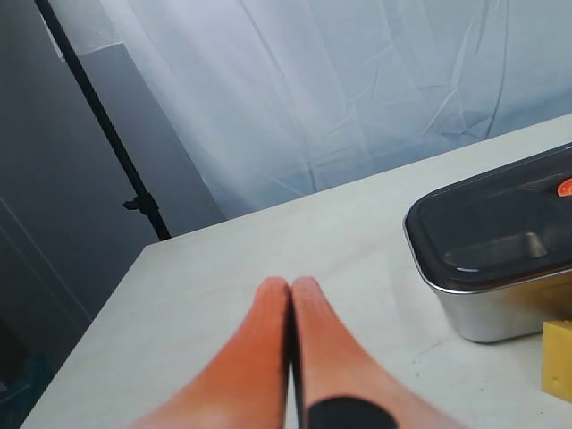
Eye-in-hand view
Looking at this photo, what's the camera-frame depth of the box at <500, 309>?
0.316 metres
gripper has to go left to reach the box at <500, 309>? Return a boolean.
false
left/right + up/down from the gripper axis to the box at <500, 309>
right by 0.152 metres / down by 0.116 metres
